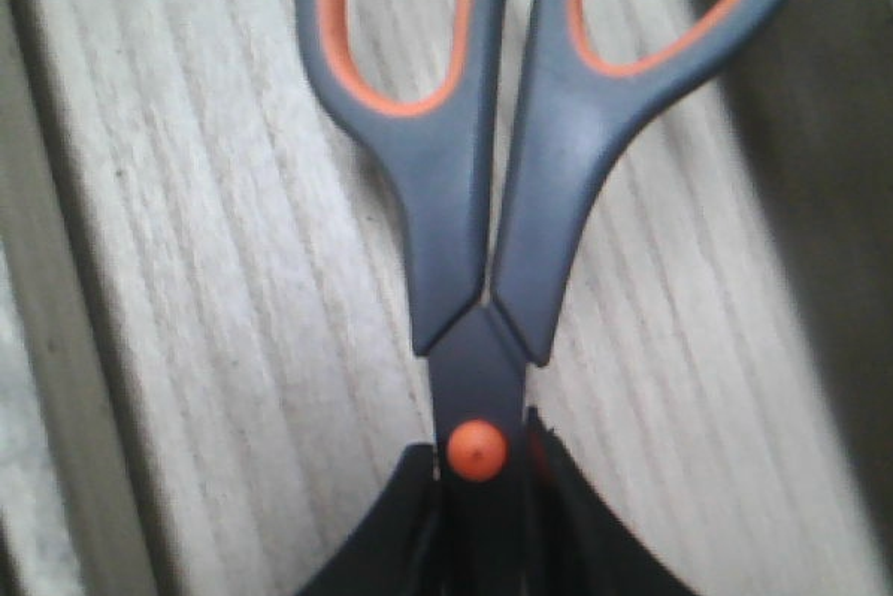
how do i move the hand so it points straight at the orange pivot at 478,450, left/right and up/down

Left 2 mm, up 16 mm

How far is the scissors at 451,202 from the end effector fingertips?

48 mm

